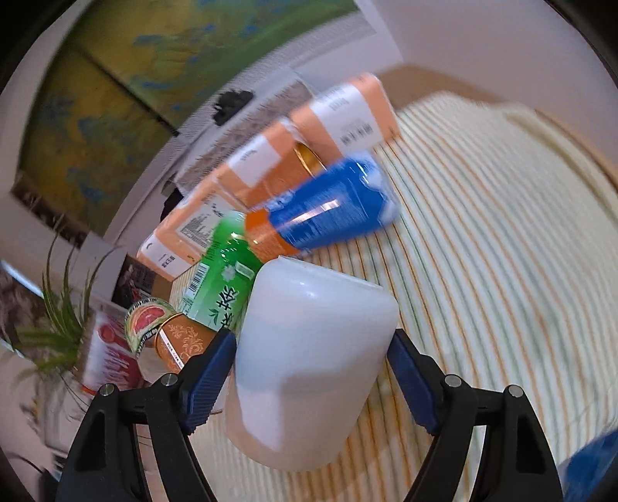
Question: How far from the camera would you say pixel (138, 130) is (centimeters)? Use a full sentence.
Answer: Seen from the camera, pixel (138, 130) lies at a depth of 115.7cm.

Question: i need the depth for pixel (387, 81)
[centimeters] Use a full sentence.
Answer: The depth at pixel (387, 81) is 104.1cm.

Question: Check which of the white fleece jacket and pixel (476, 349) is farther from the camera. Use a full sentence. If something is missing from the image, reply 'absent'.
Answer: absent

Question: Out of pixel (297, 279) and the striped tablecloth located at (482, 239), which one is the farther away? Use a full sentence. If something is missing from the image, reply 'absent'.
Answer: In terms of distance to the camera, between pixel (297, 279) and the striped tablecloth located at (482, 239) the larger belongs to the striped tablecloth located at (482, 239).

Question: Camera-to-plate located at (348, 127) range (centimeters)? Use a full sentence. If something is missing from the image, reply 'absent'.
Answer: absent

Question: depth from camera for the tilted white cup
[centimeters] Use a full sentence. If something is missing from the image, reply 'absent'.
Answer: The tilted white cup lies at roughly 8.4cm from the camera.

